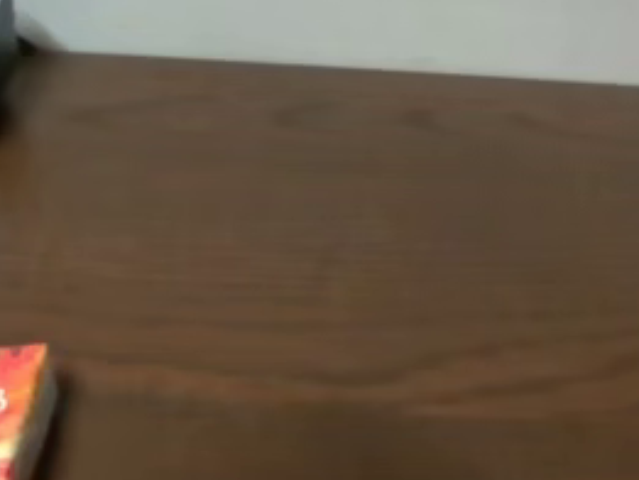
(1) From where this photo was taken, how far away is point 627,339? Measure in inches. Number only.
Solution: 14.6
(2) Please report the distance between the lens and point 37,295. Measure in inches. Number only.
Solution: 14.4
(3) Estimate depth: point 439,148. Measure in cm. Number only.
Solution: 51.0
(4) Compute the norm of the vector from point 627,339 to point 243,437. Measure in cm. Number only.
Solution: 18.4
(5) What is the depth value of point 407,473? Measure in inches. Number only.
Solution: 11.9
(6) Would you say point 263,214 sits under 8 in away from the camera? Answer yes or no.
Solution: no
